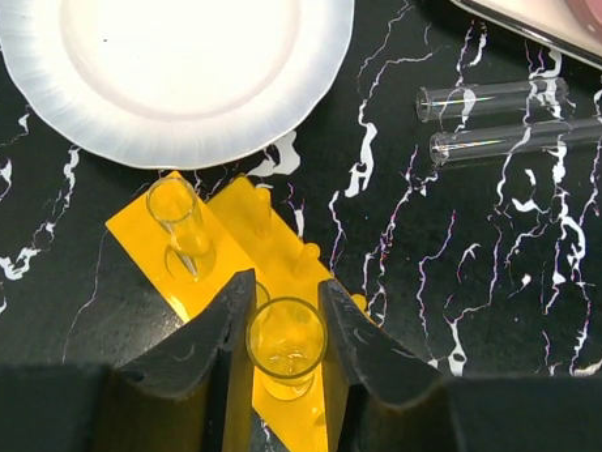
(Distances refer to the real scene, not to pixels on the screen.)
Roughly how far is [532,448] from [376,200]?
291 millimetres

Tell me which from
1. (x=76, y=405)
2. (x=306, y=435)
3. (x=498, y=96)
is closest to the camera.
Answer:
(x=76, y=405)

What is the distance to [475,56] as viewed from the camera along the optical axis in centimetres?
34.8

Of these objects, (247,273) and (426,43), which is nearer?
(247,273)

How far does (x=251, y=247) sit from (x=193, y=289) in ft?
0.252

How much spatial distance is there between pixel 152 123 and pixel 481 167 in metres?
0.207

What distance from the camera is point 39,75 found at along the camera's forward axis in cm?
28.4

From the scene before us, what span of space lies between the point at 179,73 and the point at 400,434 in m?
0.301

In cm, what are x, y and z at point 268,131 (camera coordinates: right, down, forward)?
(-1.8, -5.3, 28.3)

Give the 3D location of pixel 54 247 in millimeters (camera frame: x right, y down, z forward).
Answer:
(-147, 13, 302)

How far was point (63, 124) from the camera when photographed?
27.7 centimetres

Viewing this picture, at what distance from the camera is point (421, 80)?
34.1 centimetres

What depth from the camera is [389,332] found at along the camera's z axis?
1.001 feet

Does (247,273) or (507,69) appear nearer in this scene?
(247,273)

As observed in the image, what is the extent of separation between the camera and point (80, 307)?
0.296 m

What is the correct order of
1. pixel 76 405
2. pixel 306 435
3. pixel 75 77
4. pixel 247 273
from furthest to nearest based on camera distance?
pixel 75 77 → pixel 306 435 → pixel 247 273 → pixel 76 405

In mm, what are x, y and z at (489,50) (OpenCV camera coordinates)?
(130, -121, 349)

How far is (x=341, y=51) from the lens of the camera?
0.963ft

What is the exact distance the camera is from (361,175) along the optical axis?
0.324 metres

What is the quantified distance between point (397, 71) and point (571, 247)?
16.0 centimetres

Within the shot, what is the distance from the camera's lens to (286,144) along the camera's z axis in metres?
0.325

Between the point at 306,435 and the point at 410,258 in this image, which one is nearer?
the point at 306,435

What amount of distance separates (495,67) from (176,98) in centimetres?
21.5
